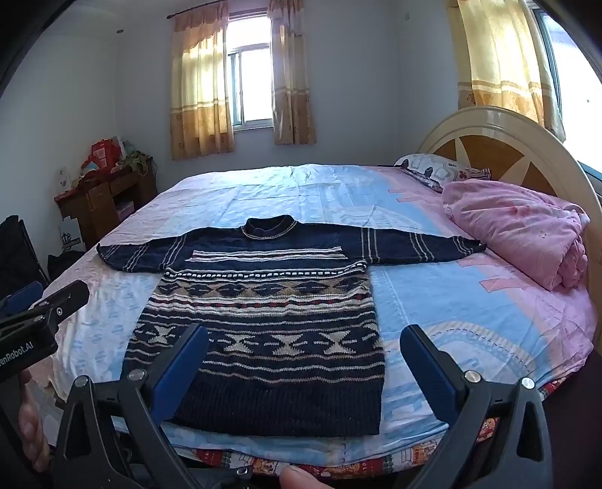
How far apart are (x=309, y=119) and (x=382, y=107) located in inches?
31.57

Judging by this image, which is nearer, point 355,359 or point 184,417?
point 184,417

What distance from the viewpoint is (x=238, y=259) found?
1.775 ft

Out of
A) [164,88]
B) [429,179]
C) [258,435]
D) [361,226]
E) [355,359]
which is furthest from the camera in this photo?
[164,88]

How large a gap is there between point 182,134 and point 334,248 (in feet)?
7.831

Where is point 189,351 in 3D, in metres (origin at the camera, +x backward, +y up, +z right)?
(-0.088, -0.041, -0.050)

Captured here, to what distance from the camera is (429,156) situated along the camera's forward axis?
1128 millimetres

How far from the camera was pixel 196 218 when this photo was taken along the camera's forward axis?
0.799 m

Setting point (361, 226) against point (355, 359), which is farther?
point (361, 226)

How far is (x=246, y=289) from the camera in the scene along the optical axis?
437mm

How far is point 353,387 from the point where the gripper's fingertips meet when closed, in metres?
0.194

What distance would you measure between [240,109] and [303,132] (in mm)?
742

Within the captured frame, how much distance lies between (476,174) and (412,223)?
70.3 cm

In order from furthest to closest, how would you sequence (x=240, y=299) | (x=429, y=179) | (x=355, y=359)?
(x=429, y=179) → (x=240, y=299) → (x=355, y=359)

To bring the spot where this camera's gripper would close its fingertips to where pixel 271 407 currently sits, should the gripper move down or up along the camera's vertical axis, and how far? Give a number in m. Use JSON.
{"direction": "down", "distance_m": 0.145}

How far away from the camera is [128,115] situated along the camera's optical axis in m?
1.791

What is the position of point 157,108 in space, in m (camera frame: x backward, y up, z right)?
(-1.829, 1.702, -1.639)

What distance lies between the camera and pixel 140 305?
16.11 inches

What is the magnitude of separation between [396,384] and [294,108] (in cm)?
232.7

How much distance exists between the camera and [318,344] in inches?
12.75

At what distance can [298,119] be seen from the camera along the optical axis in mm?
1978

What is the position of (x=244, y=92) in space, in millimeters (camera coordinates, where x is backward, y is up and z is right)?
(-1922, 1748, -603)

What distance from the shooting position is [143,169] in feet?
6.442

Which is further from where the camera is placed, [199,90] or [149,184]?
[149,184]

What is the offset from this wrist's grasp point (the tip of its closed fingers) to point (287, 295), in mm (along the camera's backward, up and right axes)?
(-290, -30, -27)

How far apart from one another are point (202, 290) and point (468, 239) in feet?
2.433

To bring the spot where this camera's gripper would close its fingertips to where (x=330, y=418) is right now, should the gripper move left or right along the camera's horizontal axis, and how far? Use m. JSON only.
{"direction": "right", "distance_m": 0.032}
